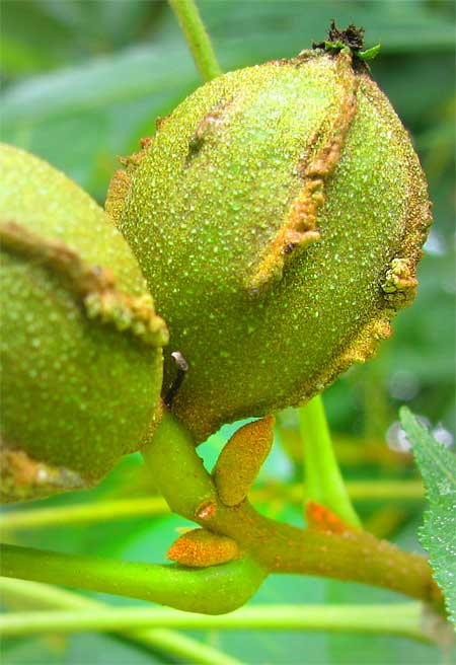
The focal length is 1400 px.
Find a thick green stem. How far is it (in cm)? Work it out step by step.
Position in the image: (275, 534)
Endpoints: (145, 459), (439, 601)
Size in pixels = sqrt((439 - 145)^2 + (601 - 459)^2) = 326 px
True size ≈ 2.7 cm
Distance from the camera = focal length * true size / size in pixels = 1400 * 2.7 / 326 = 11.6 cm
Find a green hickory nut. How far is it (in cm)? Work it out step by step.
Position in the image: (274, 231)
Endpoints: (204, 438), (319, 52)
Size in pixels = sqrt((319 - 204)^2 + (438 - 52)^2) = 403 px
True size ≈ 3.0 cm
Distance from the camera = focal length * true size / size in pixels = 1400 * 3.0 / 403 = 10.4 cm
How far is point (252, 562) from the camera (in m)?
0.112
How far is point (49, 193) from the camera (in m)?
0.096
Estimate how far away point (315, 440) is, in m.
0.131
